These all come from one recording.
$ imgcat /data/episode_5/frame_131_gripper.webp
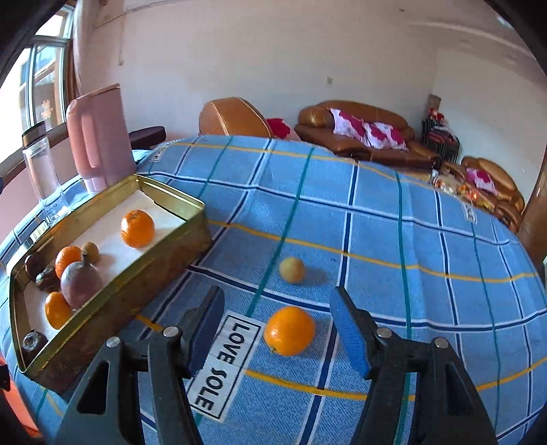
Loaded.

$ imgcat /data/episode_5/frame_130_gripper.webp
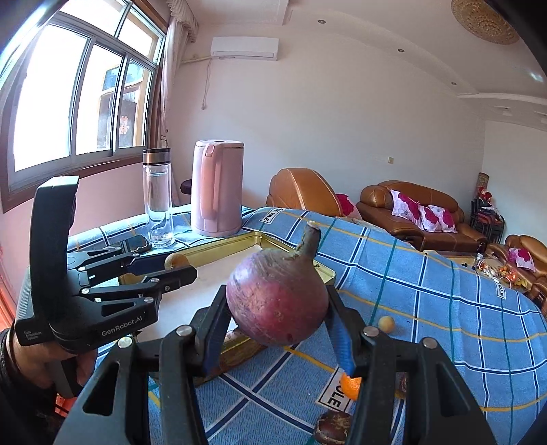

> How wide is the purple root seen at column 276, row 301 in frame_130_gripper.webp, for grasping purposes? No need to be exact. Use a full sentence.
The span of the purple root seen at column 276, row 301 in frame_130_gripper.webp from edge to edge is 44 mm.
